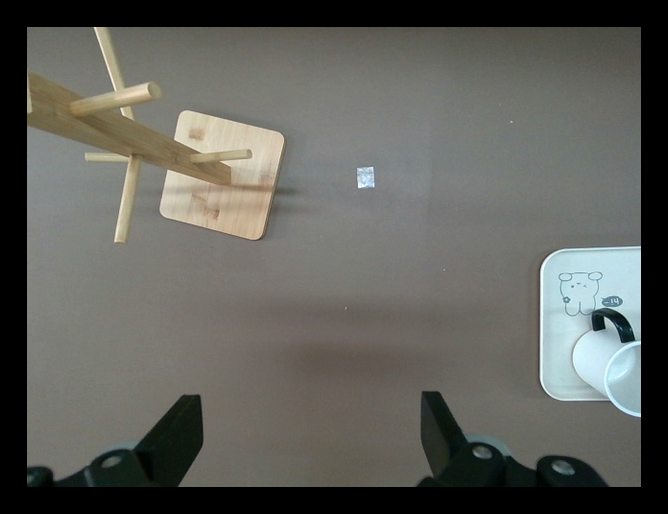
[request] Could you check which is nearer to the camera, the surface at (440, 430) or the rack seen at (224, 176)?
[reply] the surface at (440, 430)
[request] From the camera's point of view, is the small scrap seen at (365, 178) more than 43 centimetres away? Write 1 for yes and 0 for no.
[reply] 1
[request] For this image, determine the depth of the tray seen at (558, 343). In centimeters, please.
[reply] 53.2 centimetres
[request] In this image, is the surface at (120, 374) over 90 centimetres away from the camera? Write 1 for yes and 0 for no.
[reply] 0
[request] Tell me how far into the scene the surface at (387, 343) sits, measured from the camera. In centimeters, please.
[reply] 55.2 centimetres
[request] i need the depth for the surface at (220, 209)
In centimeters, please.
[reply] 55.2 centimetres
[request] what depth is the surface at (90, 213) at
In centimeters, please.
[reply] 57.3 centimetres
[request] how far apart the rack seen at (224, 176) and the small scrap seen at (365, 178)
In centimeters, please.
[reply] 20.0 centimetres
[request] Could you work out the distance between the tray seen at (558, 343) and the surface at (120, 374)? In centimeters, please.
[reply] 67.0 centimetres
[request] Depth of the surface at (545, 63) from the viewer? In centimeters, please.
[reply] 50.9 centimetres
